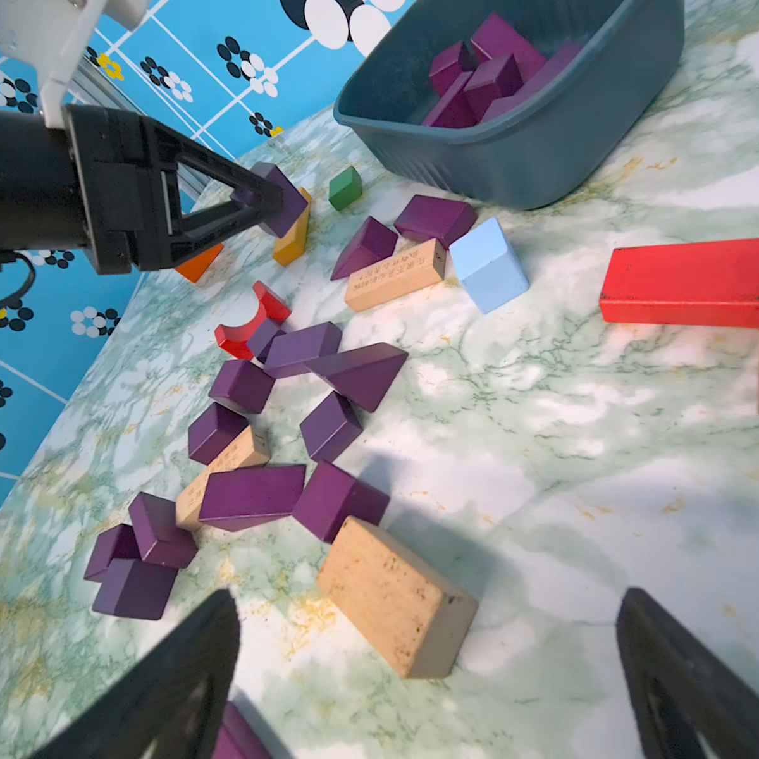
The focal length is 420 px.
- If the image were flipped vertically, which would be further left, the small purple brick seen at <250, 496> or the plain tan wooden block seen at <407, 607>?
- the small purple brick
- If the camera were pointing due south, would the plain tan wooden block seen at <407, 607> be east or west of the small purple brick seen at <250, 496>?
- west
- If a depth image from this camera shows near things brighter, would the plain tan wooden block seen at <407, 607> appear darker than the small purple brick seen at <250, 496>?
- no
